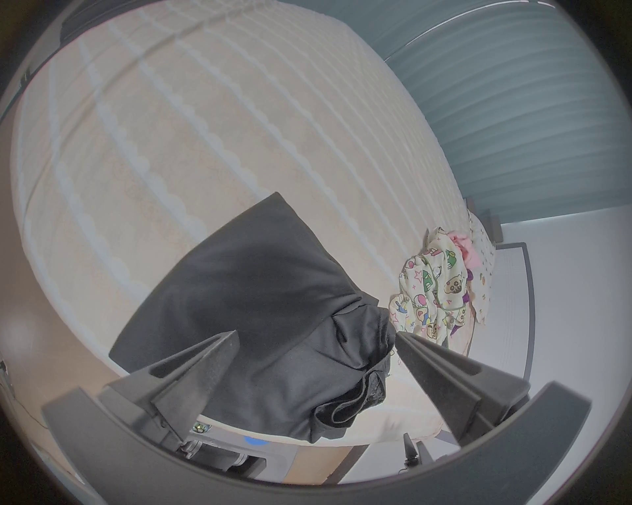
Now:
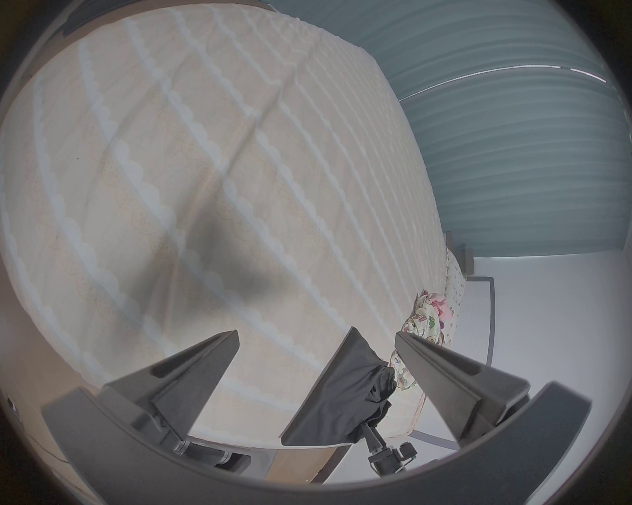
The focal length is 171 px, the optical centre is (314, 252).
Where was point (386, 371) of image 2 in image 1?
[374, 314]
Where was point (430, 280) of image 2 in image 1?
[448, 228]
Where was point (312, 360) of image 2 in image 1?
[179, 209]
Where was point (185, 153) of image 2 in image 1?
out of view
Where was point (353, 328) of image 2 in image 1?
[273, 194]
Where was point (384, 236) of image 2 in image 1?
[343, 120]
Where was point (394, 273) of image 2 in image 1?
[371, 170]
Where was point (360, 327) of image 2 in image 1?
[297, 206]
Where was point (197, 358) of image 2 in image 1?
on the gripper
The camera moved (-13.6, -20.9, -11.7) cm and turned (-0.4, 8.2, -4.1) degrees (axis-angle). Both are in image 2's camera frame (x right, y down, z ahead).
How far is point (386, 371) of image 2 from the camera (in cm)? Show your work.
Match in image 1: (374, 314)
Lens distortion: too large to triangulate
Estimated depth ≈ 36.4 cm
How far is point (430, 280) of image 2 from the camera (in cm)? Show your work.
Match in image 1: (448, 228)
Lens distortion: too large to triangulate
Estimated depth ≈ 75.6 cm
